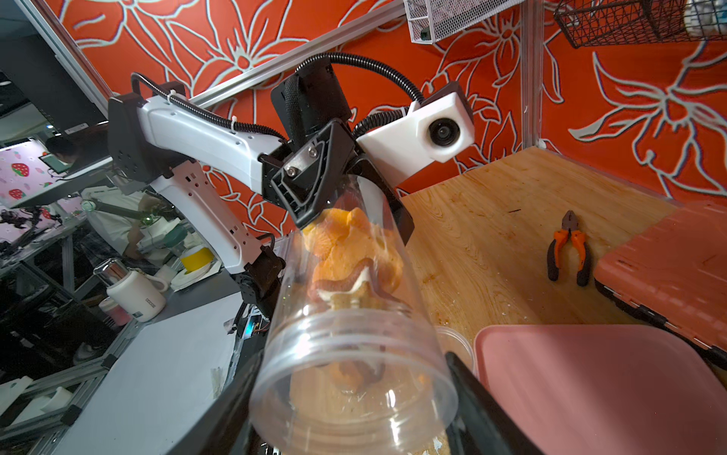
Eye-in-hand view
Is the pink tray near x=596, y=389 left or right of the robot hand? right
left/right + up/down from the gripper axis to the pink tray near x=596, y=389 10.6 in to the right, then 7.7 in down
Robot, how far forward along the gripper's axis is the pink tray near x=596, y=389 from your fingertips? 4.6 in
